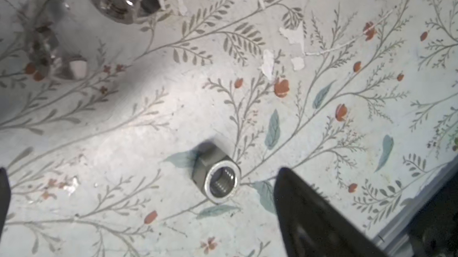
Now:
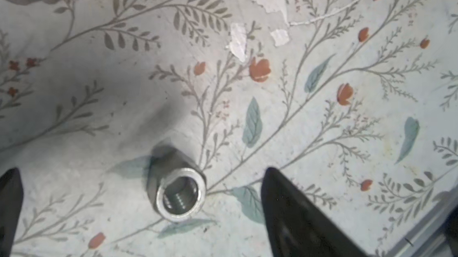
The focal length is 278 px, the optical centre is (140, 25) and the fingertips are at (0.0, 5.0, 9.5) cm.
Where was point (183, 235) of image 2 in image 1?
[214, 218]
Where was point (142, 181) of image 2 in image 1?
[189, 170]
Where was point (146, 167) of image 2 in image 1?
[192, 159]
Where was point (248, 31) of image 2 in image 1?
[276, 56]
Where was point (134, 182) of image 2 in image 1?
[183, 170]
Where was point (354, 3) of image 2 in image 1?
[352, 42]
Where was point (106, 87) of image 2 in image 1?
[170, 92]
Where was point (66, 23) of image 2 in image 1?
[148, 39]
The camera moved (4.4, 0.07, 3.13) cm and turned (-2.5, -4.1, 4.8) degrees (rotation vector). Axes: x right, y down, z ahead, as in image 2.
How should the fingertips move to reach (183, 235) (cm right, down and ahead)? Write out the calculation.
Match in image 1: (214, 218)
Lens distortion: small
Without the rotation = (214, 218) rotated by (2.5, 4.1, -4.8) degrees = (249, 197)
Parallax in x = 249 - 183 = 66 px
Pixels from centre = 249 - 140 = 109 px
Depth = (focal length * move right - pixels from centre * move ahead) / parallax = (278 * 4.4 - 109 * 3.13) / 66 = (1223.2 - 341.17) / 66 = 882.03 / 66 = 13.4 cm
Right of the camera ~ 2.0 cm
Down from the camera ~ 9.5 cm
Offset = (right, down, depth) - fingertips = (2.0, 9.5, 13.4) - (0.0, 5.0, 9.5) = (2.0, 4.5, 3.9) cm
Between the fingers? no
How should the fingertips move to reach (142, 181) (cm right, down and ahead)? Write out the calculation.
Match in image 1: (189, 170)
Lens distortion: small
Without the rotation = (189, 170) rotated by (2.5, 4.1, -4.8) degrees = (220, 152)
Parallax in x = 220 - 142 = 78 px
Pixels from centre = 220 - 140 = 80 px
Depth = (focal length * move right - pixels from centre * move ahead) / parallax = (278 * 4.4 - 80 * 3.13) / 78 = (1223.2 - 250.4) / 78 = 972.8 / 78 = 12.5 cm
Right of the camera ~ 0.1 cm
Down from the camera ~ 6.6 cm
Offset = (right, down, depth) - fingertips = (0.1, 6.6, 12.5) - (0.0, 5.0, 9.5) = (0.1, 1.6, 3.0) cm
Between the fingers? no
